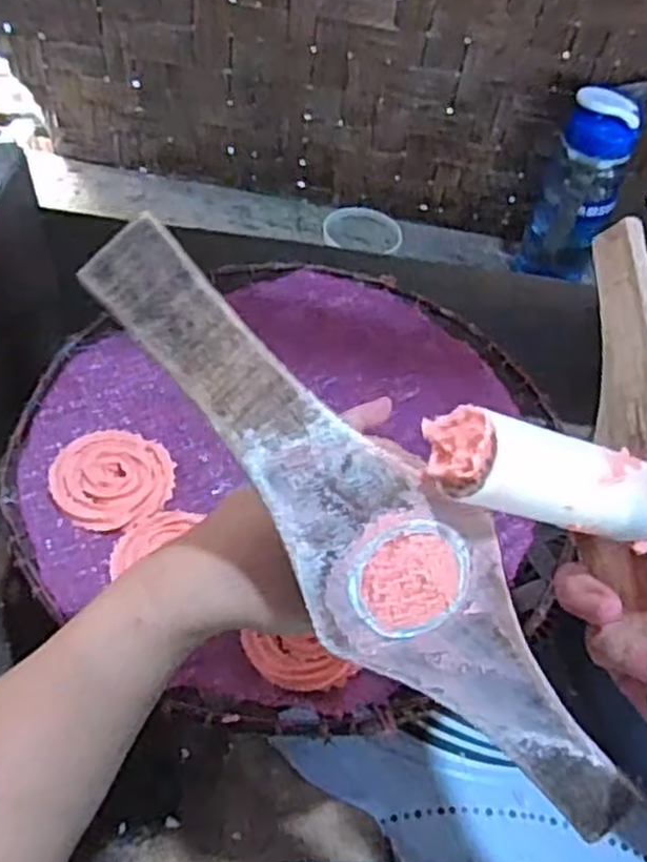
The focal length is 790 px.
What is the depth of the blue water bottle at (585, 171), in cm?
78.9
